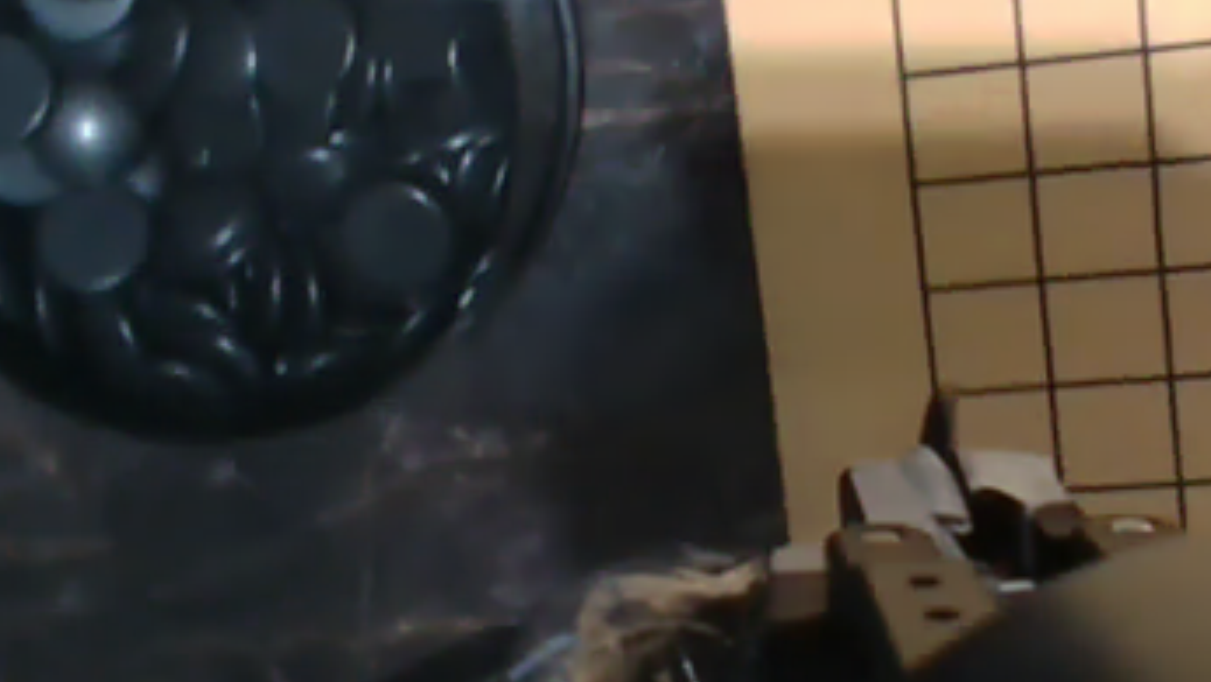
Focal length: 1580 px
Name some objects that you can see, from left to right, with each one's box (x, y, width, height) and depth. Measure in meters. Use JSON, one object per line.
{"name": "black go stone", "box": [35, 80, 109, 105], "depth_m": 0.298}
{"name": "black go stone", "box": [35, 189, 115, 105], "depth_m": 0.299}

